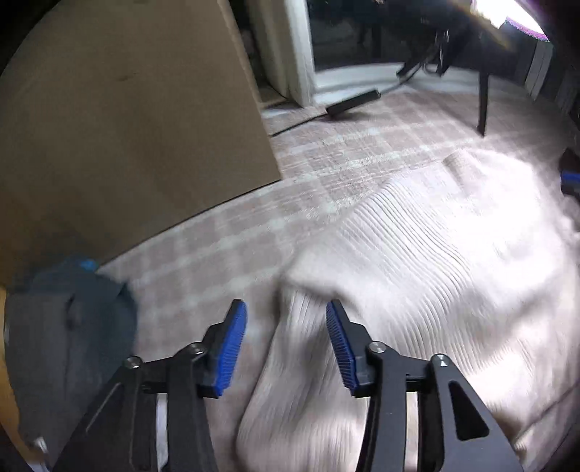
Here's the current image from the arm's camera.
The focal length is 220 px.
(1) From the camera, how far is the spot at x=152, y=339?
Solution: 18.1 centimeters.
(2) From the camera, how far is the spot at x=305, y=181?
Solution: 23.0 centimeters.
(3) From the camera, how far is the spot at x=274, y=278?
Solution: 19.3 centimeters.
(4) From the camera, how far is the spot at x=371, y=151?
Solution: 23.2 centimeters.
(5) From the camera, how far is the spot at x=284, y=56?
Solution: 21.6 centimeters.
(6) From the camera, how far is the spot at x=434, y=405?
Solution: 4.6 centimeters.
